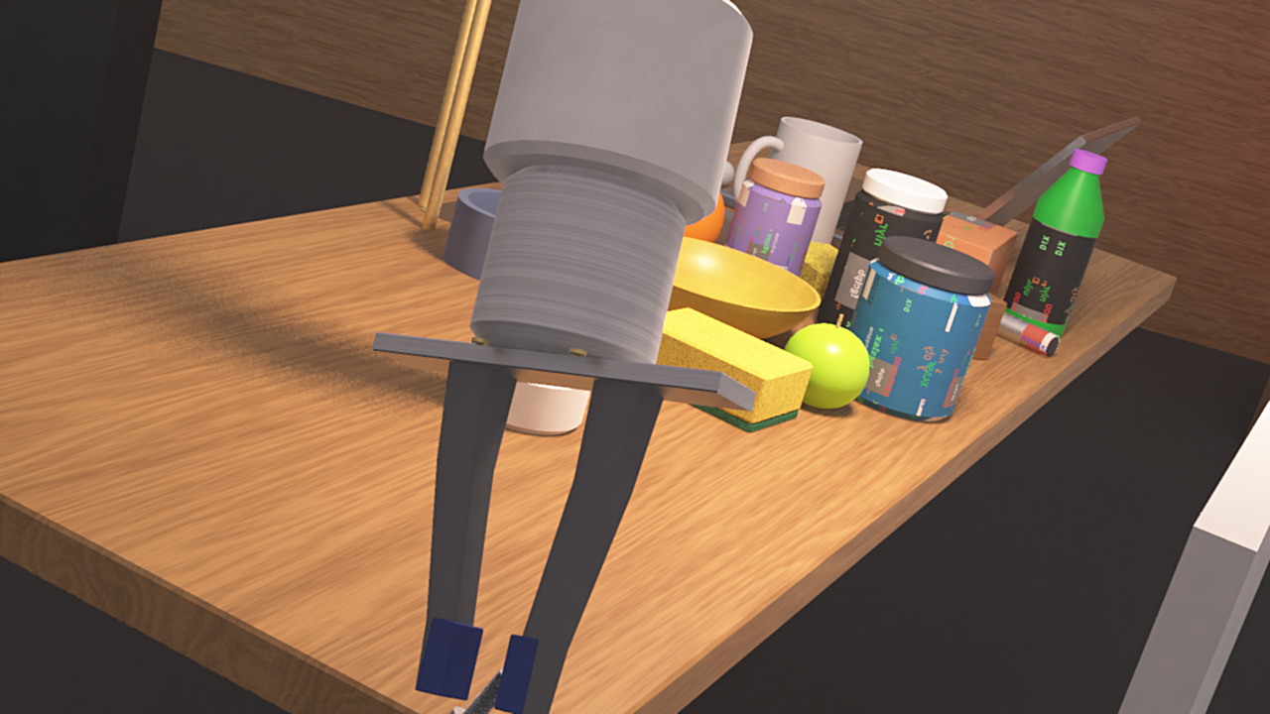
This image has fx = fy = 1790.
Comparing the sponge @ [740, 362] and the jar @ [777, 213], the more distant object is the jar.
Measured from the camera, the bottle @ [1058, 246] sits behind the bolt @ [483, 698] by 1.05 metres.
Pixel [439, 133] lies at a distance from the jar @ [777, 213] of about 0.28 metres.
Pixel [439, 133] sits 1.42 metres from the camera.
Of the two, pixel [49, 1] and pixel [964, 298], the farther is pixel [49, 1].
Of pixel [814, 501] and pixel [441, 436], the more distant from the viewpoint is pixel [814, 501].
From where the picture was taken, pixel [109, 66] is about 2.49 metres away.
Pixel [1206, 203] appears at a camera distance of 4.54 metres.
